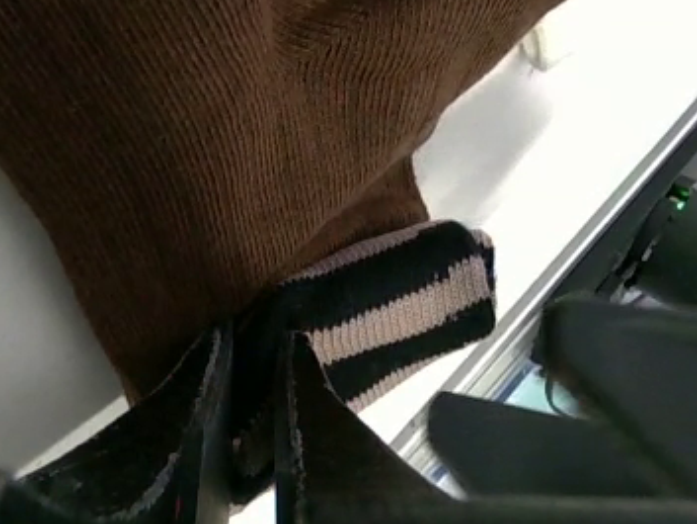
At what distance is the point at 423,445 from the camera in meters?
0.328

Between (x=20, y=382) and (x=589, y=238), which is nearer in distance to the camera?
(x=20, y=382)

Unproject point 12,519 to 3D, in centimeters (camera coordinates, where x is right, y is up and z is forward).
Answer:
(-1.5, -1.1, 3.2)

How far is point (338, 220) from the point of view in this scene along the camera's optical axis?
0.156 m

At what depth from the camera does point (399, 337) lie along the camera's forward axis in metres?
0.154

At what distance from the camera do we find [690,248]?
1.345ft

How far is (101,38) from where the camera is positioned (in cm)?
9.0

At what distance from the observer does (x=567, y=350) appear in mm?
135

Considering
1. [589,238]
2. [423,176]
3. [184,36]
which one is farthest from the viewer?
[589,238]

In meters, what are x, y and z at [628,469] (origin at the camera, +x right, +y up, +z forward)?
(0.066, -0.049, 0.189)

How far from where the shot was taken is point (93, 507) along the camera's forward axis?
0.067 meters

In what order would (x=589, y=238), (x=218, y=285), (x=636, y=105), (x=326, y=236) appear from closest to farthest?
(x=218, y=285) → (x=326, y=236) → (x=636, y=105) → (x=589, y=238)

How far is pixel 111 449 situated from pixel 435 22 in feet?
0.294

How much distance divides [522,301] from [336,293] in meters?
0.212

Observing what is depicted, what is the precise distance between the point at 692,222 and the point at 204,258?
352mm

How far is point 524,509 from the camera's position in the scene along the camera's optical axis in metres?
0.034

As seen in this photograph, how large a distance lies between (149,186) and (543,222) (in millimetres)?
222

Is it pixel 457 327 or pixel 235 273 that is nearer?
pixel 235 273

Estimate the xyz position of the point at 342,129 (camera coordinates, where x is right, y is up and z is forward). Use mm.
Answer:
(-1, 23, 134)

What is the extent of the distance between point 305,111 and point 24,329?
56 mm

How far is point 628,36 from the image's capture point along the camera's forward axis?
0.267 m

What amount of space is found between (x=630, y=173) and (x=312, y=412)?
317 mm

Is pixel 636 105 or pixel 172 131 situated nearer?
pixel 172 131
